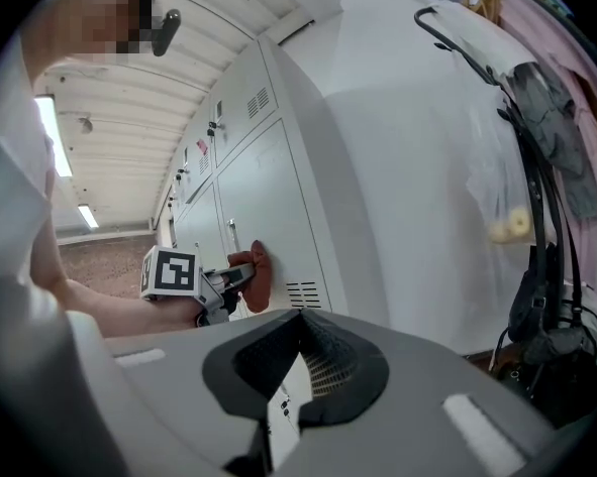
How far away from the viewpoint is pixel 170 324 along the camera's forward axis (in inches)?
5.82

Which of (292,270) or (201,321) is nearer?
(201,321)

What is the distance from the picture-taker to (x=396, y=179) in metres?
0.496

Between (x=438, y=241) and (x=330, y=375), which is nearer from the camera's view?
(x=330, y=375)

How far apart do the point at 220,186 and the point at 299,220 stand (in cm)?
28.9

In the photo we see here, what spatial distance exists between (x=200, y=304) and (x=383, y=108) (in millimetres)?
854

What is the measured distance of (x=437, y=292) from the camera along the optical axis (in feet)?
1.456

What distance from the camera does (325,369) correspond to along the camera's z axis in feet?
0.242

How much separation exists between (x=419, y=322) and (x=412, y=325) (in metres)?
0.032

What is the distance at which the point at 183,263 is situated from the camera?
0.179m

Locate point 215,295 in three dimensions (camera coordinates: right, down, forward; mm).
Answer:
(-120, 84, 198)

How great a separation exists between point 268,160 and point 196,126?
55.7cm

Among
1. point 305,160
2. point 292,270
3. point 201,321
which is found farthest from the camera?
point 292,270

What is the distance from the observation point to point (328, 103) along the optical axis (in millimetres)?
592

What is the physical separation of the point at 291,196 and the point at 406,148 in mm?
540

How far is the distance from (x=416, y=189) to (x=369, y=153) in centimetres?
23.3

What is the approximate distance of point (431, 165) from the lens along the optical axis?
0.416 m

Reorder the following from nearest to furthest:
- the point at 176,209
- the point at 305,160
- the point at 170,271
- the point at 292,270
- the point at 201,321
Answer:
the point at 170,271 → the point at 201,321 → the point at 305,160 → the point at 292,270 → the point at 176,209

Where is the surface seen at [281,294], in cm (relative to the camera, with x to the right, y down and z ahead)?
(-3.5, 11.6, 30.1)

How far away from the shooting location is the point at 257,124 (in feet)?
0.956

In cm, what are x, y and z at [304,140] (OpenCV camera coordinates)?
(1.0, -16.9, 23.5)

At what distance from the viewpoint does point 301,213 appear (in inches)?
9.87

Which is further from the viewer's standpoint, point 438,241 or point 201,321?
point 438,241
